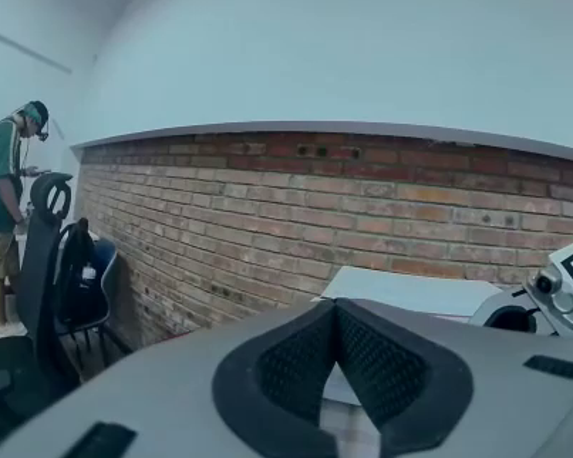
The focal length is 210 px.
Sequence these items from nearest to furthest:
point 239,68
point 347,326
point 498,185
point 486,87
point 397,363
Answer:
point 397,363, point 347,326, point 486,87, point 498,185, point 239,68

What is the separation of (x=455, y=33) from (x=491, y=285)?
790mm

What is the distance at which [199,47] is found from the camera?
30.11 inches

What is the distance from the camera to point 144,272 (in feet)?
3.663

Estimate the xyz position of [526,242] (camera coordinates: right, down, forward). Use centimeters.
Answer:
(75.2, 7.4, 43.7)

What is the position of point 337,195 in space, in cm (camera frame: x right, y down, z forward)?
(16.9, -11.0, 69.4)

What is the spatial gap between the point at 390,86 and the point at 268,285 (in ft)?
2.552

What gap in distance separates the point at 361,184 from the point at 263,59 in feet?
1.863

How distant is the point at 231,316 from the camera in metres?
0.886

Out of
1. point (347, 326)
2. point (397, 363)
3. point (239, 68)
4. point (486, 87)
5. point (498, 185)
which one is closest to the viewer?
point (397, 363)

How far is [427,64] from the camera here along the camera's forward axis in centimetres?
42.7

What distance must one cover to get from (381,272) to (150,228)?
111.6 centimetres

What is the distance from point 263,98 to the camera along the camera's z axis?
2.080 ft

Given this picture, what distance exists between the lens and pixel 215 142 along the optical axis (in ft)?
2.948

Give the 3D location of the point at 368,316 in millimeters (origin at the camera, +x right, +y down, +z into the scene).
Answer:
(35, 40, 89)

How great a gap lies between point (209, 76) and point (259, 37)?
0.247 metres

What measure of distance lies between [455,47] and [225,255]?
3.615ft

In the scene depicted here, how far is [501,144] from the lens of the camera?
410 millimetres

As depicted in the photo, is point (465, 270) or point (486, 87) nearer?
point (486, 87)

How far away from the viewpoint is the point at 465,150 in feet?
1.678

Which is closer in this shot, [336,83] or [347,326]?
[347,326]

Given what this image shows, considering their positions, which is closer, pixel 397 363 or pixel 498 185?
pixel 397 363

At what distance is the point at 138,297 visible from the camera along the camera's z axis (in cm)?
115.6
